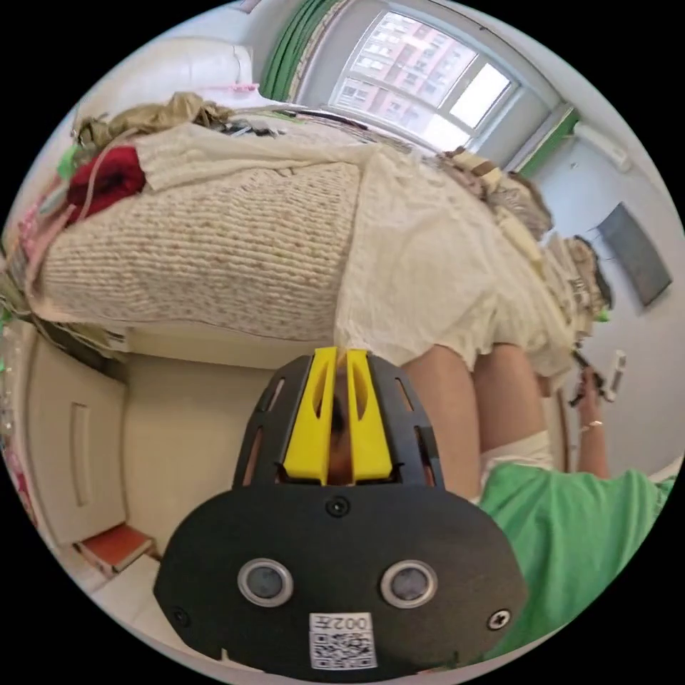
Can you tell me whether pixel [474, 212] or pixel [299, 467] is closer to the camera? Pixel [299, 467]
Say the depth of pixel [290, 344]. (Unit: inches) 12.1 inches
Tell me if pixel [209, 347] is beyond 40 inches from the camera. No
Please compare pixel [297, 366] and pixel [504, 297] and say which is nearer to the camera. Pixel [297, 366]
